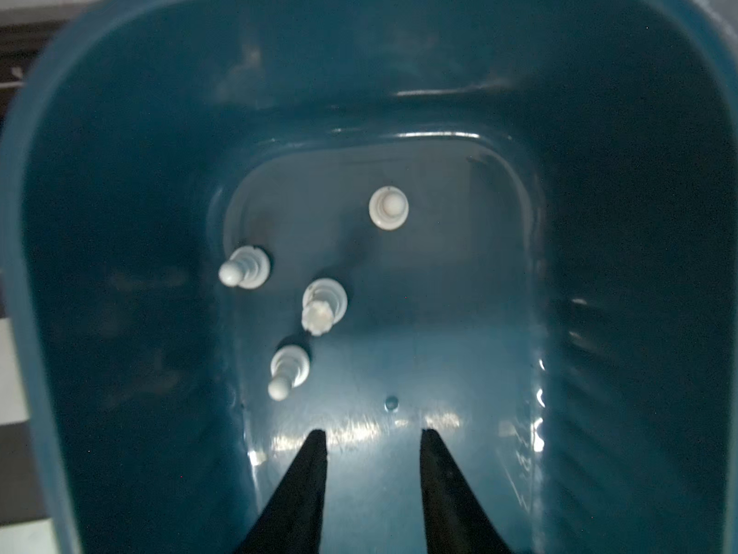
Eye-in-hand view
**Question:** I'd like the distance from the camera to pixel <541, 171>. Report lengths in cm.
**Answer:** Maybe 12.1 centimeters.

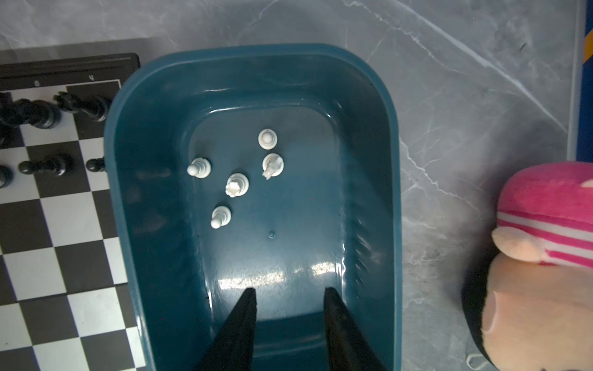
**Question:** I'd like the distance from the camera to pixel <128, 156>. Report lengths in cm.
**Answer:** Maybe 11.9 centimeters.

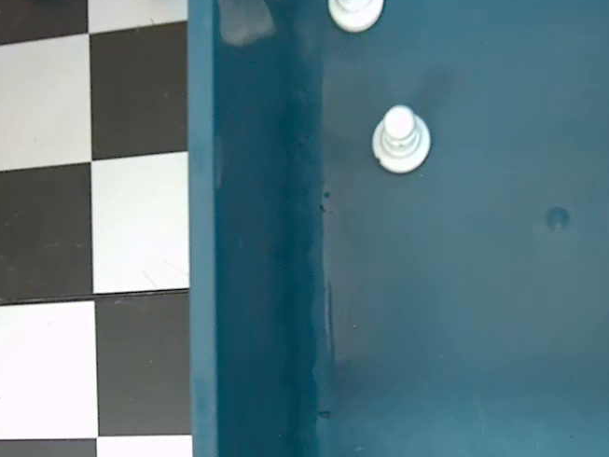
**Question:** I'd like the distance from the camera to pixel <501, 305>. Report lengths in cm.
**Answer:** Maybe 17.3 centimeters.

